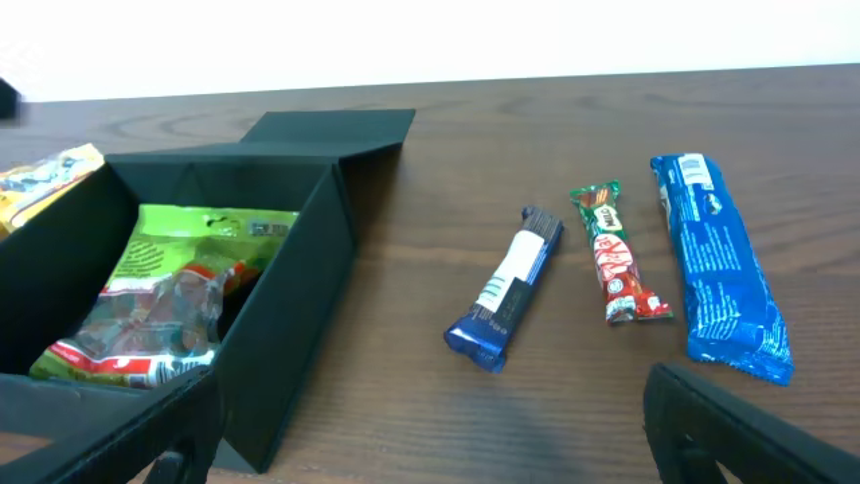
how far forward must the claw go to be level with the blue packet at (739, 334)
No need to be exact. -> The gripper's remaining advance to be level with the blue packet at (739, 334) is 0.12 meters.
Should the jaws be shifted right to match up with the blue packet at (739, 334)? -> Yes.
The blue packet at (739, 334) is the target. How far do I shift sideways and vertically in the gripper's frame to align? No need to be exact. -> In the end effector's frame, pointing the fingers straight at the blue packet at (739, 334) calls for a shift of 0.17 meters to the right and 0.07 meters down.
